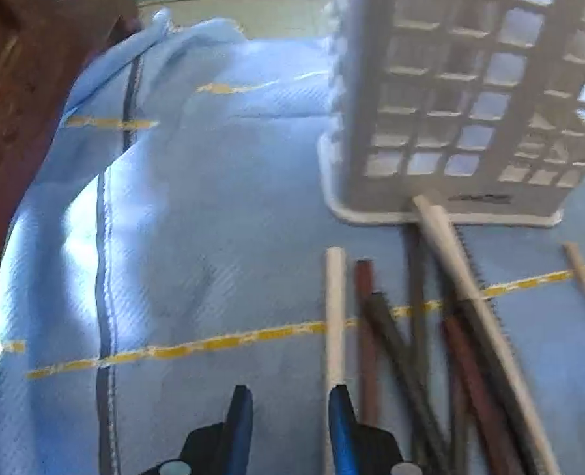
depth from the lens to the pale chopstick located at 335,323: 0.152 m
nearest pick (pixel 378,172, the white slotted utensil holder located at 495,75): the white slotted utensil holder located at 495,75
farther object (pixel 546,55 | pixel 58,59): pixel 58,59
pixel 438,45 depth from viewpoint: 0.109 m
